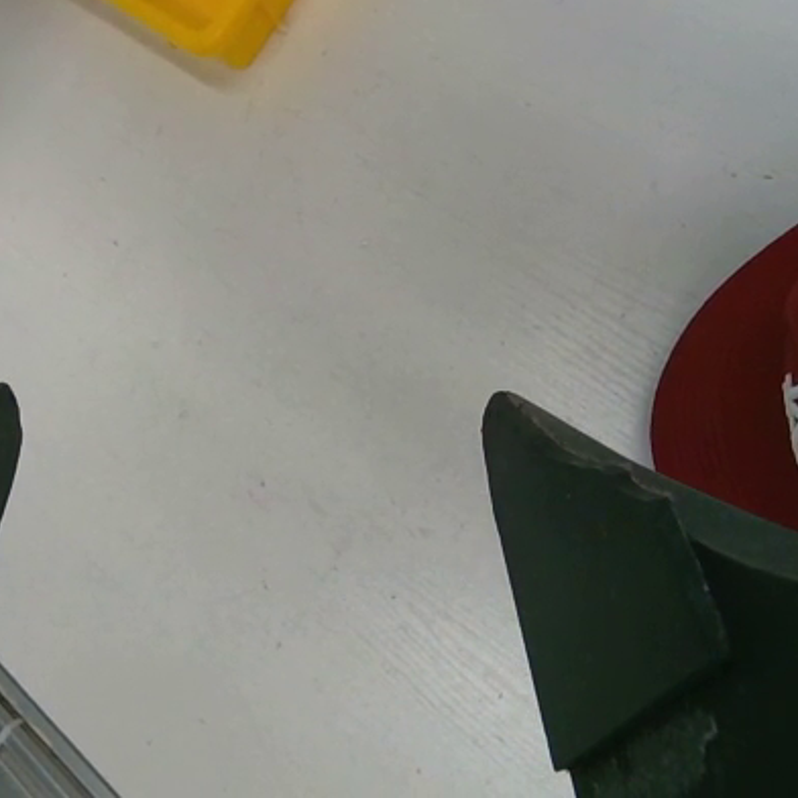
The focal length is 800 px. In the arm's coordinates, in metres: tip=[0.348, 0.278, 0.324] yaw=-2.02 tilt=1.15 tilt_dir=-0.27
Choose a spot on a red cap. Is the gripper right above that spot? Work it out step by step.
Red cap: pixel (794, 395)
Going straight down, the gripper lands at: (476, 475)
Error right in the image: about 0.124 m
Error up in the image: about 0.019 m
Image right, in the arm's axes = (cos(yaw), sin(yaw)) = (cos(-2.02), sin(-2.02)) = (-0.434, -0.901)
Image up, in the arm's axes = (-sin(yaw), cos(yaw)) = (0.901, -0.434)
Move = error right * image right + error up * image up = 0.124 * (-0.434, -0.901) + 0.019 * (0.901, -0.434) = (-0.037, -0.120) m
Target = tip + move = (0.348, 0.278) + (-0.037, -0.120) = (0.311, 0.158) m
Distance to move = sqrt((-0.037)^2 + (-0.120)^2) = 0.126 m
Lined up (within 0.02 m)? 0.126 >= 0.02, so no
